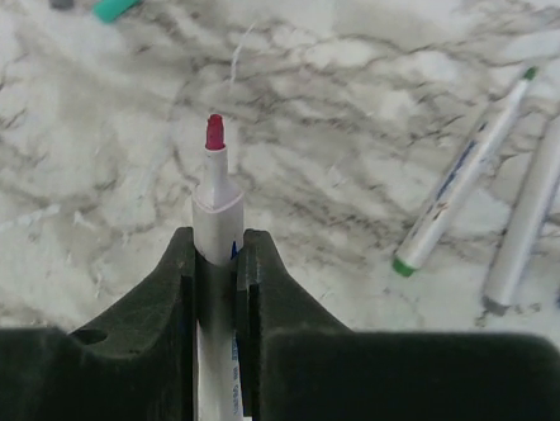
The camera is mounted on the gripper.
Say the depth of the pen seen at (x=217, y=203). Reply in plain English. From the viewpoint of this photo, the pen seen at (x=217, y=203) is 12.5 centimetres away.
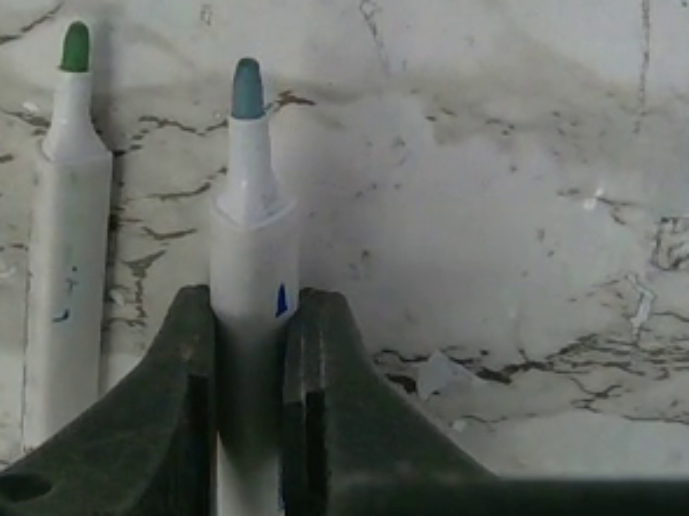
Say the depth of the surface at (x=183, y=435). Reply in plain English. From the viewpoint of this photo, the surface at (x=183, y=435) is 9.0 centimetres away.
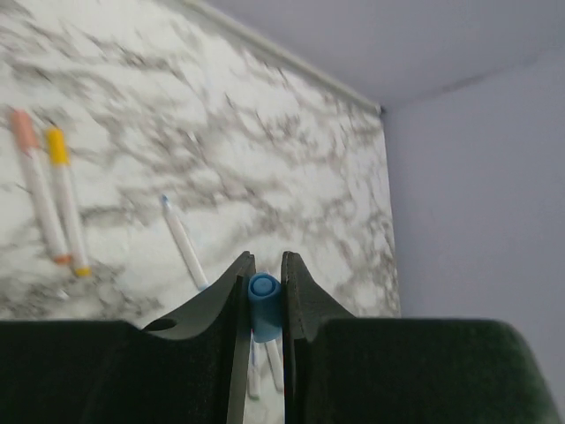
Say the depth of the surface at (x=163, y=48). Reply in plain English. From the viewpoint of this photo, the surface at (x=163, y=48) is 37.6 centimetres away.
